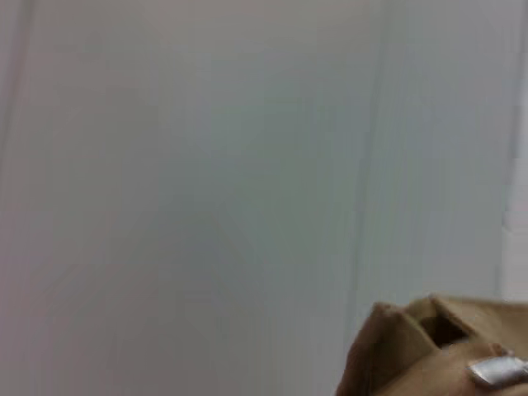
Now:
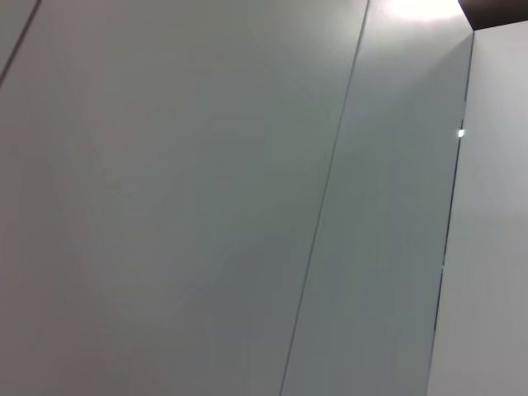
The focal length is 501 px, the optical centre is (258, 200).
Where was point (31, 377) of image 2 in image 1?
[127, 216]
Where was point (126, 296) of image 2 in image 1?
[193, 135]
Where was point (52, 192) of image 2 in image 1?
[98, 41]
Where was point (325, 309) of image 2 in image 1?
[389, 127]
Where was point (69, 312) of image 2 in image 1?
[145, 155]
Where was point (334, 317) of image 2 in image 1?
[399, 133]
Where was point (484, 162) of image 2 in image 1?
out of view
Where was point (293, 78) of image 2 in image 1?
out of view
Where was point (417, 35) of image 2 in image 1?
out of view
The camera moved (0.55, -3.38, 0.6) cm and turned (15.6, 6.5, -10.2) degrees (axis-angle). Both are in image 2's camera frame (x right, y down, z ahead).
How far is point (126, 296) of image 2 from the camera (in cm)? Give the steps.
In image 1: (193, 135)
Lens distortion: small
With the camera's turn undone = (193, 135) rotated by (-15.6, -6.5, 10.2) degrees = (135, 256)
Parallax in y = 256 - 296 = -40 px
Pixels from centre = 256 - 200 = 56 px
Depth = (focal length * move down - pixels from centre * move ahead) / parallax = (501 * (-3.38) - 56 * 0.6) / (-40) = (-1693.38 - 33.6) / (-40) = -1726.98 / (-40) = 43.2 cm
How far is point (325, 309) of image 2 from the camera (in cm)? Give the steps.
In image 1: (389, 127)
Lens distortion: small
With the camera's turn undone = (389, 127) rotated by (-15.6, -6.5, 10.2) degrees = (329, 283)
Parallax in y = 283 - 309 = -26 px
Pixels from centre = 283 - 200 = 83 px
Depth = (focal length * move down - pixels from centre * move ahead) / parallax = (501 * (-3.38) - 83 * 0.6) / (-26) = (-1693.38 - 49.8) / (-26) = -1743.18 / (-26) = 67.0 cm
